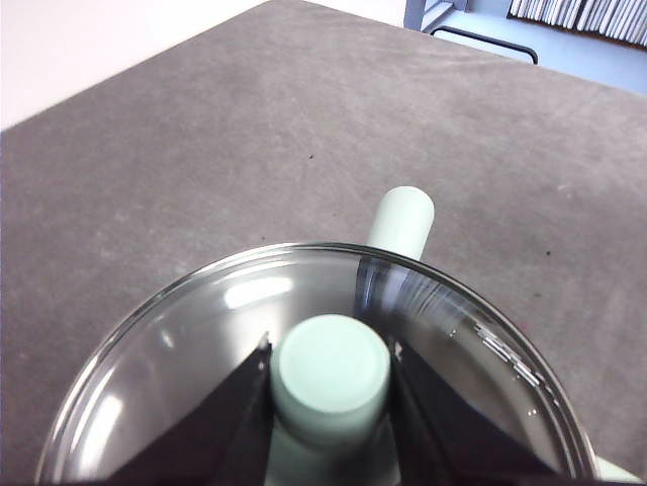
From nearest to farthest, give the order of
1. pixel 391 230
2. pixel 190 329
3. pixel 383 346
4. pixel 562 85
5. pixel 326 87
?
pixel 383 346, pixel 190 329, pixel 391 230, pixel 326 87, pixel 562 85

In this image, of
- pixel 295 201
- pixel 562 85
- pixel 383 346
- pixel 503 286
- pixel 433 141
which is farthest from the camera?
pixel 562 85

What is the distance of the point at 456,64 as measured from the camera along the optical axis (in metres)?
0.63

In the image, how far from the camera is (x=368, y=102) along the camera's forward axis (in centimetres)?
55.1

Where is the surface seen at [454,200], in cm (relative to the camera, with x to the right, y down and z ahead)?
(11.8, -4.1, 43.8)

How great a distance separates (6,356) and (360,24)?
627mm

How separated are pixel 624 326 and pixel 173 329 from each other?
0.34m

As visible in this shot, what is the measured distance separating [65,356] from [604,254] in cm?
42.8

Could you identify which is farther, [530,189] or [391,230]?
[530,189]

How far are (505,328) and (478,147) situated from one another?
38.0 cm

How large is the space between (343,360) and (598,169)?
486 mm

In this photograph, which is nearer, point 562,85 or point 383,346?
point 383,346

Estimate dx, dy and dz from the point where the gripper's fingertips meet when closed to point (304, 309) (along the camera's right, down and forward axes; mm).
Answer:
(-10, -2, 42)

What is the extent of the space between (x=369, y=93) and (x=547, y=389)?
0.48 m

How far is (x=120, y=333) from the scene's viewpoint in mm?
154

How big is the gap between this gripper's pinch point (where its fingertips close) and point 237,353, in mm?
49

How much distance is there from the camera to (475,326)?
0.537 ft

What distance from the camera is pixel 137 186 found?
0.42 m

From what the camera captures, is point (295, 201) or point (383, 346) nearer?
point (383, 346)

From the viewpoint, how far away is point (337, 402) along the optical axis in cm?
9.5

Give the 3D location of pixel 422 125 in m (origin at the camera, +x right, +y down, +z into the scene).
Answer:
(0.104, -0.135, 0.525)

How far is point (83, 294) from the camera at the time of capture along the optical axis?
0.34 metres

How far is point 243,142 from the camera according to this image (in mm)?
482

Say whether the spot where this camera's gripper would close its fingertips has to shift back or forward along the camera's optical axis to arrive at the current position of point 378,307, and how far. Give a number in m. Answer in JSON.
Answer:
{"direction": "forward", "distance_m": 0.042}

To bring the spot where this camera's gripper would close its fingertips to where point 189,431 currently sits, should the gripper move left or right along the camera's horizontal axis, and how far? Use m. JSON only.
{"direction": "left", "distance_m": 0.024}

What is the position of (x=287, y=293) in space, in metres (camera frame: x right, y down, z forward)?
(-0.017, 0.019, 0.176)

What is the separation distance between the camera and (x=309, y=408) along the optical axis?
9.5 cm
